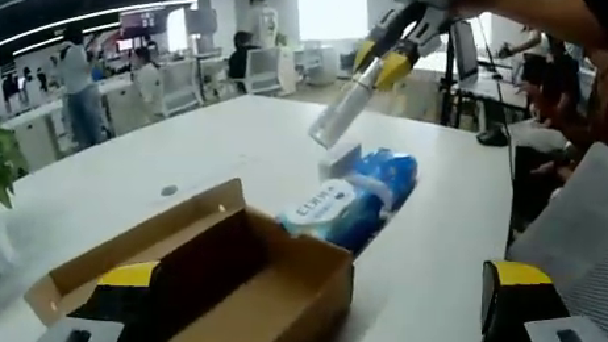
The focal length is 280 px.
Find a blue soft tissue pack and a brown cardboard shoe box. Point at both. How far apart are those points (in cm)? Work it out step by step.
Blue soft tissue pack: at (350, 208), depth ≈ 36.5 cm
Brown cardboard shoe box: at (277, 287), depth ≈ 31.1 cm
Difference across the image ≈ 13.1 cm
Depth difference = 36.5 - 31.1 = 5.4 cm
Total distance = √(difference across the image² + depth difference²) = √(13.1² + 5.4²) = 14.2 cm
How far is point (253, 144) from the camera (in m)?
0.748
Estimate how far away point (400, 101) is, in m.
2.692
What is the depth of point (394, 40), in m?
0.321
